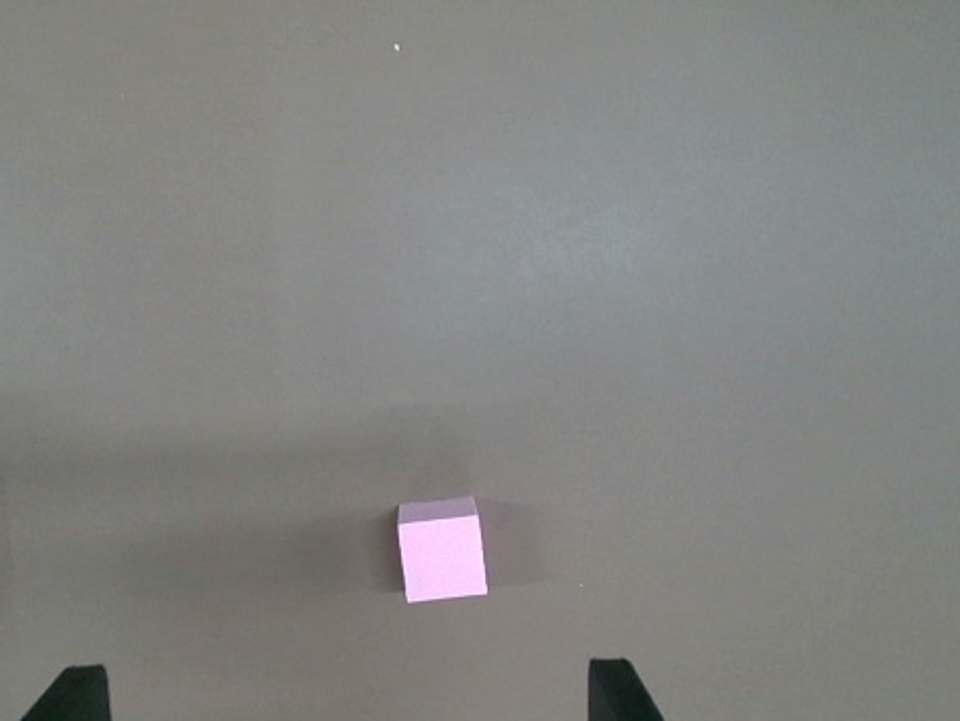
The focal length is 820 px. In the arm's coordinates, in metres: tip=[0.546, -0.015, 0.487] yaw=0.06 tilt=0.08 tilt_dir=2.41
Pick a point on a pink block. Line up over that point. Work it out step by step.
Pink block: pixel (437, 532)
Spot straight below the gripper: (419, 417)
Error right in the picture ≈ 0.014 m
Error up in the picture ≈ -0.079 m
Picture right, in the arm's axes = (cos(yaw), sin(yaw)) = (cos(0.06), sin(0.06)) = (0.998, 0.060)
Picture up, in the arm's axes = (-sin(yaw), cos(yaw)) = (-0.060, 0.998)
Move = error right × picture right + error up × picture up = 0.014 × (0.998, 0.060) + (-0.079) × (-0.060, 0.998) = (0.019, -0.078) m
Goal = tip + move = (0.546, -0.015) + (0.019, -0.078) = (0.565, -0.093) m
Length of the move = √(0.019² + (-0.078)²) = 0.080 m
Lined up before moving (within 0.02 m)? 0.080 ≥ 0.02, so no
